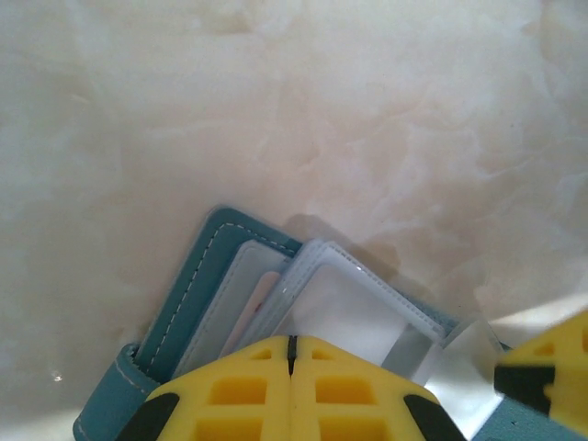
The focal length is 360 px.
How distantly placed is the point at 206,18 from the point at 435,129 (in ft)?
0.231

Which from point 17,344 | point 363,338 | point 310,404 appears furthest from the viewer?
point 363,338

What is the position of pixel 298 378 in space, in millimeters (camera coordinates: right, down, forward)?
(2, 30, 69)

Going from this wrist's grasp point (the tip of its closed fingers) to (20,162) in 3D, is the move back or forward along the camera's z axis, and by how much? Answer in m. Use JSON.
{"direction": "back", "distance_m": 0.019}

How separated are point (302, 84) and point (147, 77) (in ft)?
0.122

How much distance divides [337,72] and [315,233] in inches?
1.71

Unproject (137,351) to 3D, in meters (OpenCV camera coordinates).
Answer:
(-0.038, 0.032, 0.090)

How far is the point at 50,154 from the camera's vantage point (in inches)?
3.02

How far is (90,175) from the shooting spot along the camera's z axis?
0.262ft

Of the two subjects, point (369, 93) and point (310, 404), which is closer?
point (310, 404)

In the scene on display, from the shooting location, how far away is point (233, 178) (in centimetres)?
9.1

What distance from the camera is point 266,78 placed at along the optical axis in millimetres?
89

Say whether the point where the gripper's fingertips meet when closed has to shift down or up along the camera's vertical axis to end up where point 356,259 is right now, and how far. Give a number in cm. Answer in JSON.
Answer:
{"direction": "up", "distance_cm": 2.4}

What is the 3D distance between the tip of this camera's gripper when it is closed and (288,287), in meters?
0.018

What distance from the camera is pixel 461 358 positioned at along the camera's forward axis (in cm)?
11.4

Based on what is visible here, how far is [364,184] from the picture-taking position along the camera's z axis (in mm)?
104

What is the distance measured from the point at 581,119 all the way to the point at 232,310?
0.137m

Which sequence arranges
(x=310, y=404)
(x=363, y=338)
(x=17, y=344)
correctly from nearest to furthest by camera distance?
(x=310, y=404), (x=17, y=344), (x=363, y=338)

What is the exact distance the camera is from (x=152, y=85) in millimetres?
80

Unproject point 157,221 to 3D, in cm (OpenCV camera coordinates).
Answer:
(-3.1, 0.0, 8.7)

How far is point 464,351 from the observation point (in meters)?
0.114

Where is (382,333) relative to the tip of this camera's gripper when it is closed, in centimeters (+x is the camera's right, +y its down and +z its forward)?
(2.7, -0.2, 1.2)

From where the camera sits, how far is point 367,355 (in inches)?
4.19

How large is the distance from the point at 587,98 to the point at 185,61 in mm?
137

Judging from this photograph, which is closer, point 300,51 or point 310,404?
point 310,404

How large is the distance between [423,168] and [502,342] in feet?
0.263

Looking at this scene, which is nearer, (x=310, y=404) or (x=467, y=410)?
(x=310, y=404)
